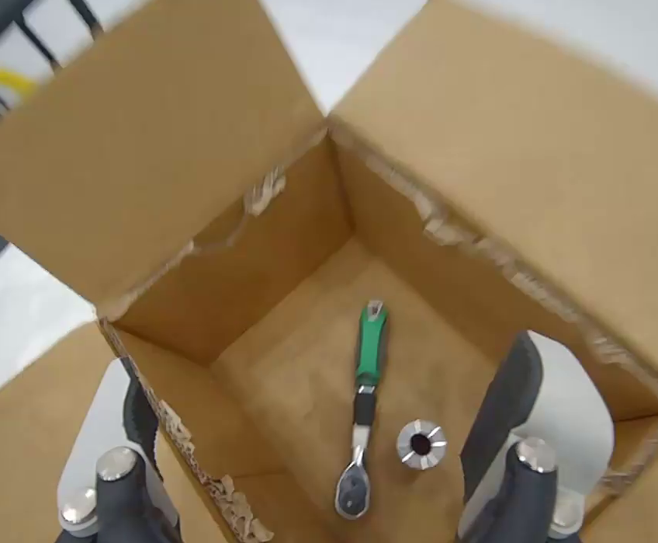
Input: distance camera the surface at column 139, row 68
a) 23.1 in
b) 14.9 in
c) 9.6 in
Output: c)
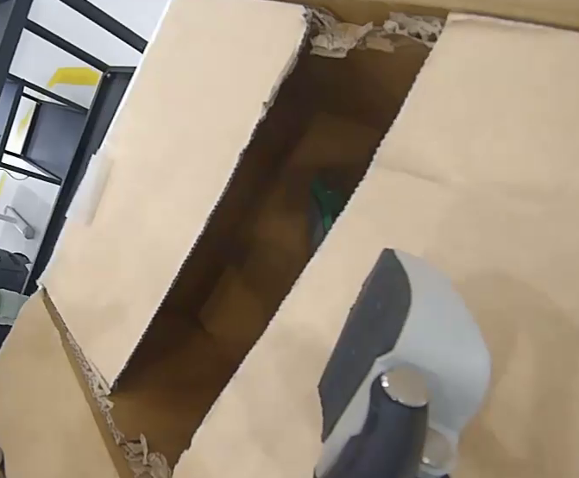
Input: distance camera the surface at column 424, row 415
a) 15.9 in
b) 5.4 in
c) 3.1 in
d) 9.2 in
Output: c)
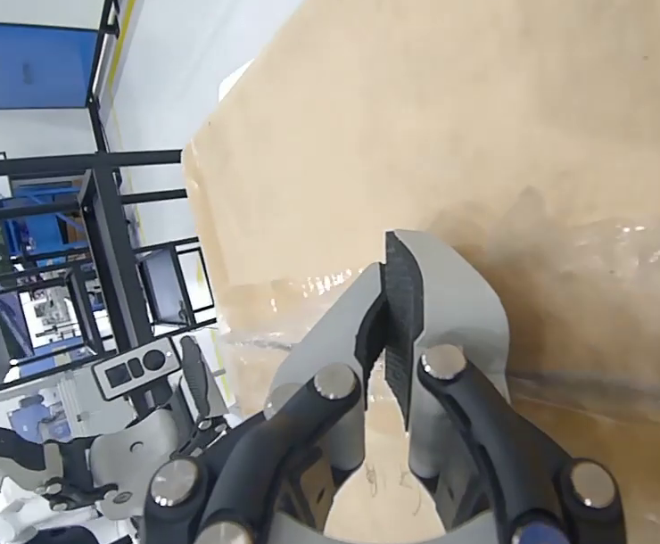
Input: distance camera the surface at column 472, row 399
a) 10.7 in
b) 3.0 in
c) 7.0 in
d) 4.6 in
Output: b)
